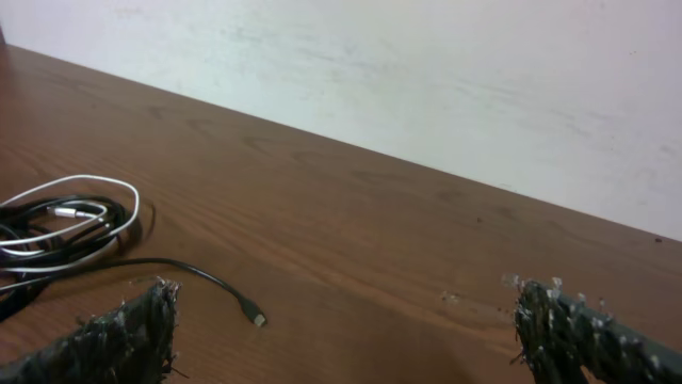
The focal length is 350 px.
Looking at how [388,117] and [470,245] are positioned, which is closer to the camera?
[470,245]

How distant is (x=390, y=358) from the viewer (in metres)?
0.275

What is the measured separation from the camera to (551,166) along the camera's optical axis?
0.523 m

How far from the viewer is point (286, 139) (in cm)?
60.3

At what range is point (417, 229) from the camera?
436 millimetres

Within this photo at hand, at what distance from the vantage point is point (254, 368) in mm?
249

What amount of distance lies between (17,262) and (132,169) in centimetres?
18.7

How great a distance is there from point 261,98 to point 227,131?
0.306ft

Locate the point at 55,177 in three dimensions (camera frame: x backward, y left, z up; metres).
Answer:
(-0.400, 0.329, 0.015)

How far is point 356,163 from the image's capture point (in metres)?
0.561

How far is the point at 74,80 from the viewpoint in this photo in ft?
2.204

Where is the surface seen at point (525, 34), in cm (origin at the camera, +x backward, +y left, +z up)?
(-46.4, -25.4, 21.1)

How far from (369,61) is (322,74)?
0.270 feet

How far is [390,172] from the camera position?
1.832ft

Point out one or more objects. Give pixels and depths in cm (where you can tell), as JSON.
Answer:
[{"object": "cables", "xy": [64, 214]}, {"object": "black plug", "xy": [254, 316], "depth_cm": 28.7}]

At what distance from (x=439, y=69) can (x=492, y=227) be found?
9.54 inches

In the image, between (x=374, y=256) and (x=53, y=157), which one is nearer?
(x=374, y=256)

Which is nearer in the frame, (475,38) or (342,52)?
(475,38)
